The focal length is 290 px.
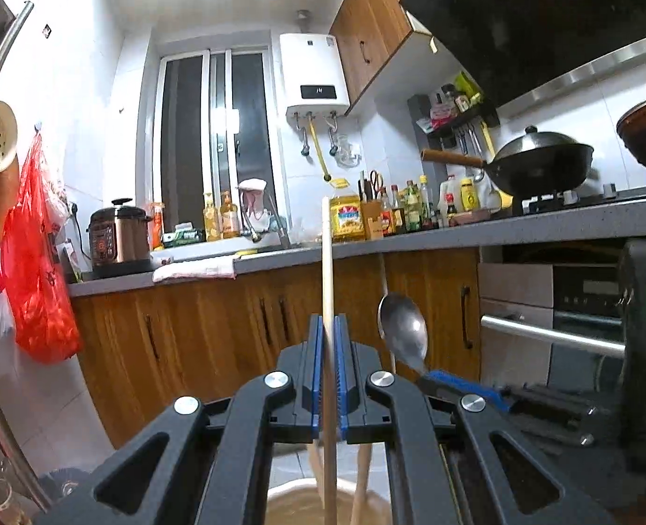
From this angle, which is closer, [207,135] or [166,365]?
[166,365]

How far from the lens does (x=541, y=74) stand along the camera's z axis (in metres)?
0.606

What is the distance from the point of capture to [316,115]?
1.500m

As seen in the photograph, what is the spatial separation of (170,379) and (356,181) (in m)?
1.300

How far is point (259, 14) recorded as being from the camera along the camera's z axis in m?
1.407

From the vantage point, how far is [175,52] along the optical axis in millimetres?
1421

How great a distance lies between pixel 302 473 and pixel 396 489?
1090mm

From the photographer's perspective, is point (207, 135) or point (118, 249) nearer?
point (118, 249)

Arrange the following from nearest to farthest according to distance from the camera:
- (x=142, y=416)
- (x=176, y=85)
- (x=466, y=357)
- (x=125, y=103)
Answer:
(x=466, y=357)
(x=142, y=416)
(x=125, y=103)
(x=176, y=85)

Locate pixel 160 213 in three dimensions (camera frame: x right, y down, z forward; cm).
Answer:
(-92.3, -27.2, 143.9)

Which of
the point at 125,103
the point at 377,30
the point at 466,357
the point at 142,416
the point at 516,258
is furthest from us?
the point at 125,103

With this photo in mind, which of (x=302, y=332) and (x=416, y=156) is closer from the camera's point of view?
(x=302, y=332)

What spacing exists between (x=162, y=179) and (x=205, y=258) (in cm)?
59.0

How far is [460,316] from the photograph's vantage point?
63.4cm

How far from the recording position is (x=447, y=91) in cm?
104.3

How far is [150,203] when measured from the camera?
143.2 cm

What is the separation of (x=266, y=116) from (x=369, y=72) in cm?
76.0

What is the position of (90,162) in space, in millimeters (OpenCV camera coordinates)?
(-1121, -469, 987)

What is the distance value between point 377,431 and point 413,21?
124.8 cm

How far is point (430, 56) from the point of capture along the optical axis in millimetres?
919

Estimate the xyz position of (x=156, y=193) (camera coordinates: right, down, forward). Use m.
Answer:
(-0.981, -0.396, 1.462)

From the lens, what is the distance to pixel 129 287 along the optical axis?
79.5 cm

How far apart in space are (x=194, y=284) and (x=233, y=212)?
0.710 m
